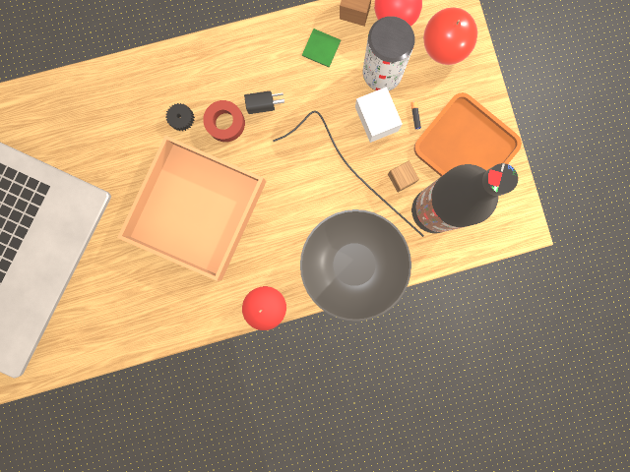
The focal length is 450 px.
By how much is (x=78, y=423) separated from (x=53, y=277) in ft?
3.198

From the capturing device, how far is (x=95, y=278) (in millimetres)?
751

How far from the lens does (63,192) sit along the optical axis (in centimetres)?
74.8

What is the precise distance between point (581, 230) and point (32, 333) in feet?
4.963

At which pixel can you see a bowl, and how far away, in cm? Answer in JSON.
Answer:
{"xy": [355, 265], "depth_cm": 73.1}

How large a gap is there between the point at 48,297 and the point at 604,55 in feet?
5.685

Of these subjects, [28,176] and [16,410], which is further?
[16,410]

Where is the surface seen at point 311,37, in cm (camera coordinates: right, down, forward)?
(-0.4, -32.7, 75.2)

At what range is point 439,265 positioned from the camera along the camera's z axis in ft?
2.394

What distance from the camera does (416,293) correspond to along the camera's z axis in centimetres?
146.6

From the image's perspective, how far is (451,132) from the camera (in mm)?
736

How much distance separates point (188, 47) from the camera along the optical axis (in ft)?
2.506

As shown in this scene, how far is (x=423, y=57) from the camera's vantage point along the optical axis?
29.42 inches

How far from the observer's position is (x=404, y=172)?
70.5 cm

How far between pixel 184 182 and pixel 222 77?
18.5 centimetres

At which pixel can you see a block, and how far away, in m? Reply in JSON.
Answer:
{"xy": [378, 114], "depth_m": 0.705}

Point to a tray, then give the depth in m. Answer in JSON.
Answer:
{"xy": [466, 138], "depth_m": 0.735}

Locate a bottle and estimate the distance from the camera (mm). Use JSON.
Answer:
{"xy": [462, 197], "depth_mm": 510}

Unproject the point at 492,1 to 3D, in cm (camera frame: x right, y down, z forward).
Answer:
(60.4, -79.7, 150.2)

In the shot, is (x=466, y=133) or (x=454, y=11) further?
(x=466, y=133)

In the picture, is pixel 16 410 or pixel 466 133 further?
pixel 16 410
